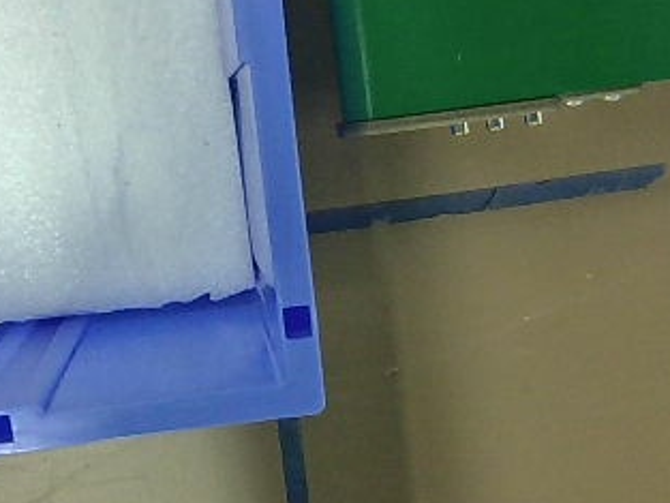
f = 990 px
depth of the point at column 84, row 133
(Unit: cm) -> 38.7 centimetres
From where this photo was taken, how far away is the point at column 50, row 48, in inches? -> 15.0 inches
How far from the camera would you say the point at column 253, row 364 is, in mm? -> 326 millimetres
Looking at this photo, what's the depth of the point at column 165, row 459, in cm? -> 44.7 centimetres
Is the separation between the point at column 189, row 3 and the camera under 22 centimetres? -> no
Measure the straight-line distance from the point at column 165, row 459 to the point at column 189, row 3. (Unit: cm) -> 20.2 centimetres
